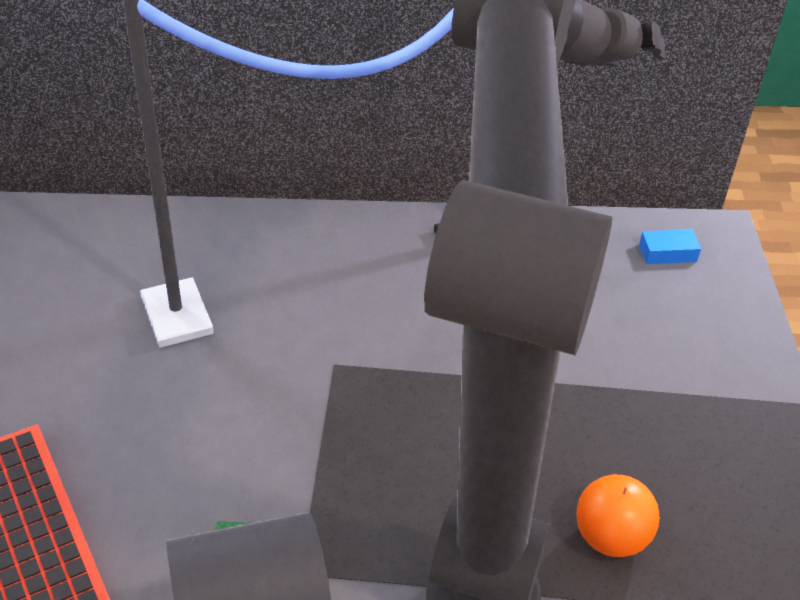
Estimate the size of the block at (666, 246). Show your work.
Real size ~ 7.2 cm
Edge pixels: (641, 247), (699, 245)
Size in the image = sqrt((699 - 641)**2 + (247 - 245)**2) = 58 px
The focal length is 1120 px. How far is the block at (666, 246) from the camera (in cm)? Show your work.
Distance = focal length * real size / size in the image = 1120 * 7.2 / 58 = 139.0 cm
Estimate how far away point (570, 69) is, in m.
1.469
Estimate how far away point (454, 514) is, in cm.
97.1
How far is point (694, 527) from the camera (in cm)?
112.7
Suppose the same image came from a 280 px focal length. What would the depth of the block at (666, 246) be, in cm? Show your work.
Distance = focal length * real size / size in the image = 280 * 7.2 / 58 = 34.8 cm
